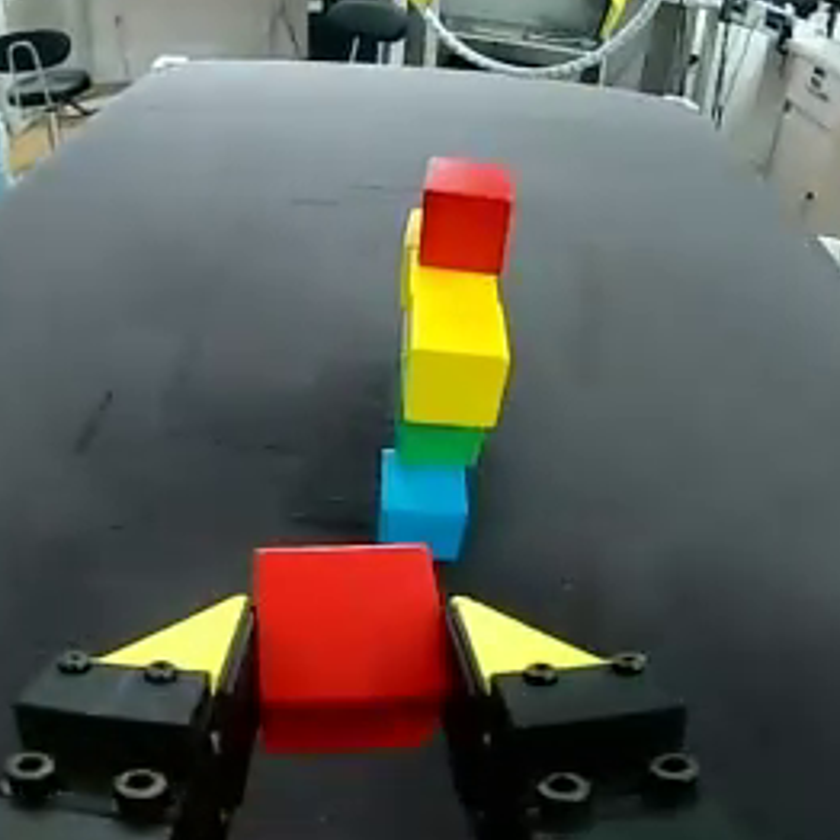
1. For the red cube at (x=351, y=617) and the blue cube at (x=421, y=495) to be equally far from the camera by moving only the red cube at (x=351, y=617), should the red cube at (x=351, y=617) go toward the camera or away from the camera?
away from the camera
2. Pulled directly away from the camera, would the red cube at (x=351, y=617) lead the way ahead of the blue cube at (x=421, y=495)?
no
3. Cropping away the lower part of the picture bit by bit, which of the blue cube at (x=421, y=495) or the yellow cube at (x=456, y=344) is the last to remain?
the yellow cube
